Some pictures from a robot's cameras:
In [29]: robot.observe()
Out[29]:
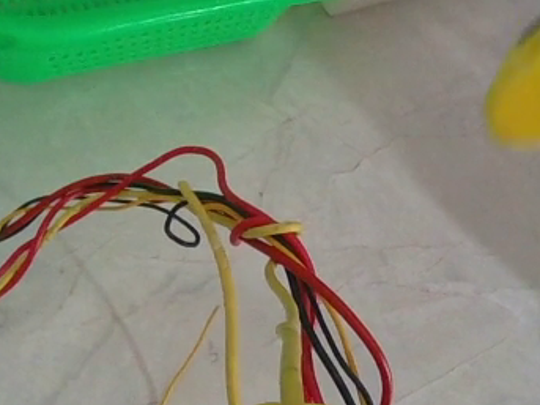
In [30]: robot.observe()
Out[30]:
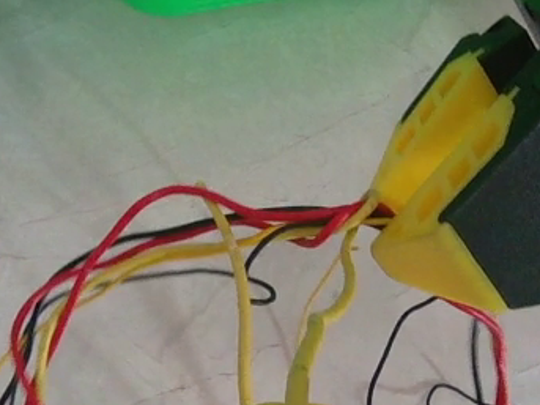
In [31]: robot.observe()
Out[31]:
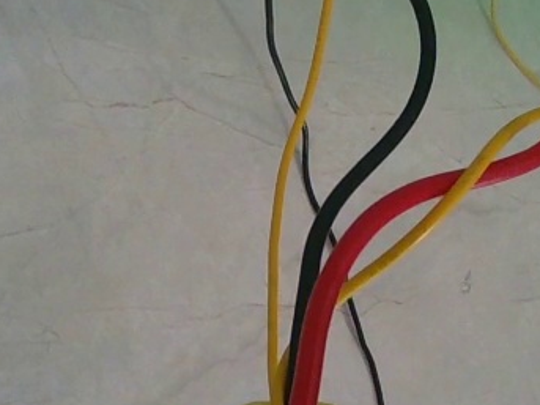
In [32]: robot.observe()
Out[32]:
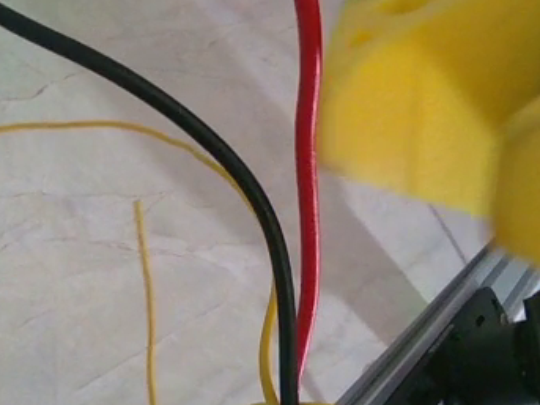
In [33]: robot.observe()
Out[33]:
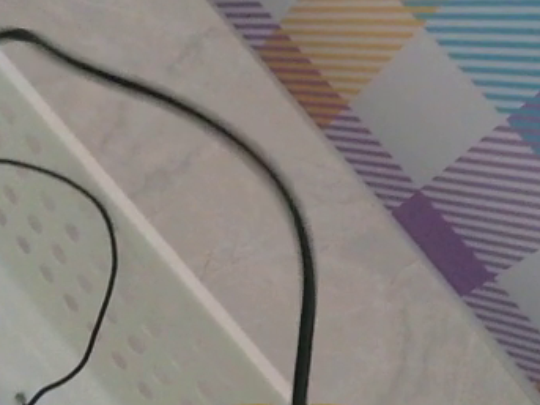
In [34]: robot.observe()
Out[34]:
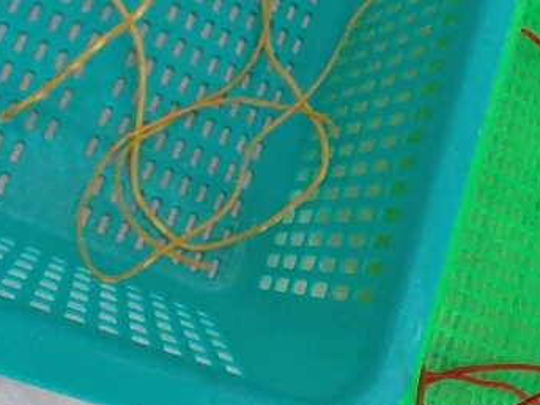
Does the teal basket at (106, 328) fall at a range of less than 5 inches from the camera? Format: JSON {"answer": false}
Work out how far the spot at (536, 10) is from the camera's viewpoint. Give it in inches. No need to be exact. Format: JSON {"answer_in": 15}
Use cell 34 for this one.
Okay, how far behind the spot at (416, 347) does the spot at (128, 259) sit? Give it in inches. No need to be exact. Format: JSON {"answer_in": 3}
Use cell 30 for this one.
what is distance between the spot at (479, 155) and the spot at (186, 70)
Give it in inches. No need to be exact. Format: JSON {"answer_in": 9}
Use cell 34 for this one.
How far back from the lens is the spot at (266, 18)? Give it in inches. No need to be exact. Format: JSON {"answer_in": 12}
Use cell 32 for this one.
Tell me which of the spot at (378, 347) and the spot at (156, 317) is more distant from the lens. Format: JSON {"answer": "spot at (378, 347)"}
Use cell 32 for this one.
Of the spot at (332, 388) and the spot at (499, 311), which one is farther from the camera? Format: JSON {"answer": "spot at (499, 311)"}
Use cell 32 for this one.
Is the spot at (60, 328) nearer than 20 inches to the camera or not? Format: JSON {"answer": true}
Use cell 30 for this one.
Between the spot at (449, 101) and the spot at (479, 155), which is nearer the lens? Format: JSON {"answer": "spot at (479, 155)"}
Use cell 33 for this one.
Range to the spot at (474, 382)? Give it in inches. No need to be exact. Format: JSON {"answer_in": 15}
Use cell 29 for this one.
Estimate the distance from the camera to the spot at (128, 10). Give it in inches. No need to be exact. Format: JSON {"answer_in": 11}
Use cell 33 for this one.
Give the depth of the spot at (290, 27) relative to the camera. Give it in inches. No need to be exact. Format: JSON {"answer_in": 20}
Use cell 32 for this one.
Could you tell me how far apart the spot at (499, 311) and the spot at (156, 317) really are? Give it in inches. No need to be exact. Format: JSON {"answer_in": 13}
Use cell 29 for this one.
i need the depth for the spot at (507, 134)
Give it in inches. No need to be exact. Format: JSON {"answer_in": 8}
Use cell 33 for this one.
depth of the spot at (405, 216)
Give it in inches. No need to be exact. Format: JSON {"answer_in": 20}
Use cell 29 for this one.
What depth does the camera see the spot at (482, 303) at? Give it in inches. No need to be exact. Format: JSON {"answer_in": 16}
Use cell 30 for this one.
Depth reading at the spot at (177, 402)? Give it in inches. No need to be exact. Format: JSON {"answer_in": 11}
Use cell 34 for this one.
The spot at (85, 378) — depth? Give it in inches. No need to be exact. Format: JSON {"answer_in": 7}
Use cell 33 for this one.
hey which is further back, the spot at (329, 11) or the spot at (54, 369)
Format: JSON {"answer": "spot at (329, 11)"}
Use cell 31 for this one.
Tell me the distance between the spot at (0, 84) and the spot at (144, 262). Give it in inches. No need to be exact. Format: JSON {"answer_in": 3}
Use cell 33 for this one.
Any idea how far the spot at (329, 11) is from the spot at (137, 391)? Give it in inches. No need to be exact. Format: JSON {"answer_in": 13}
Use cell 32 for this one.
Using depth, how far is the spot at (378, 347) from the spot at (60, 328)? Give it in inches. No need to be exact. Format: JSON {"answer_in": 9}
